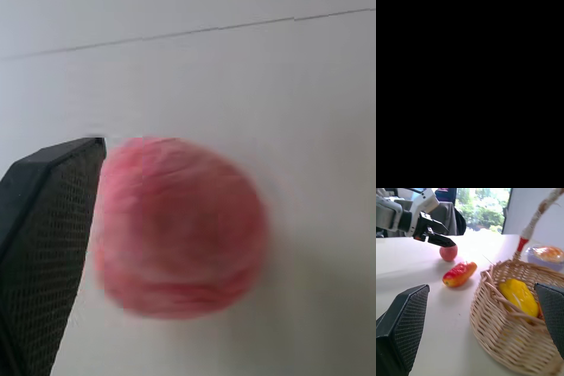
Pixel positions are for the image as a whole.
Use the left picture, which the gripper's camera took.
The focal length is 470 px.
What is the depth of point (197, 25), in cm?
28.2
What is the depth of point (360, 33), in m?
0.25
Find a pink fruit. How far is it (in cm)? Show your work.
Position in the image: (180, 225)
Edge pixels: (176, 319), (186, 141)
Span in pixels = sqrt((186 - 176)^2 + (319 - 141)^2) = 178 px
True span ≈ 5.8 cm
Depth = focal length * true span / span in pixels = 470 * 5.8 / 178 = 15.3 cm
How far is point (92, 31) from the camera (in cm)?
30.0
